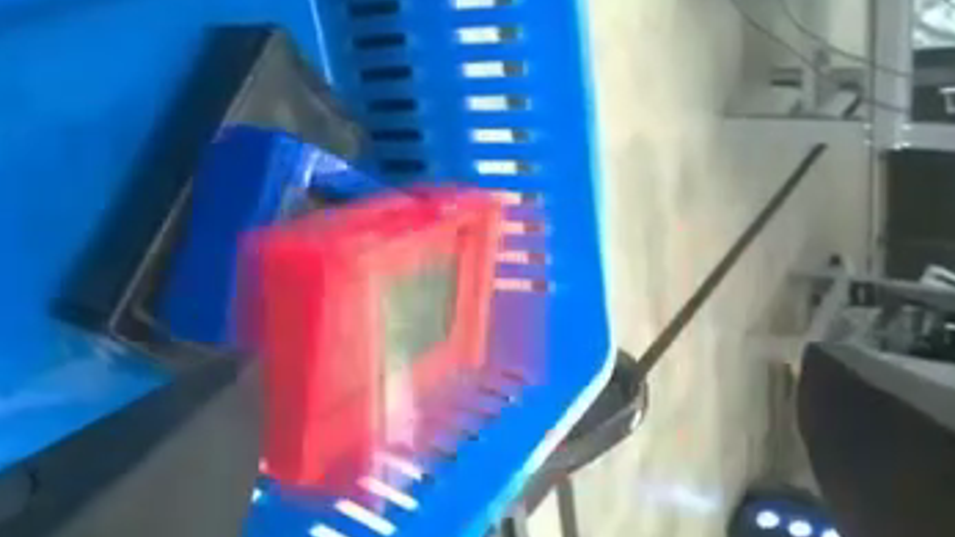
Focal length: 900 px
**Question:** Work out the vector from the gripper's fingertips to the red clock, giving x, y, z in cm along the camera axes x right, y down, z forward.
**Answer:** (-2.6, -1.1, 3.7)

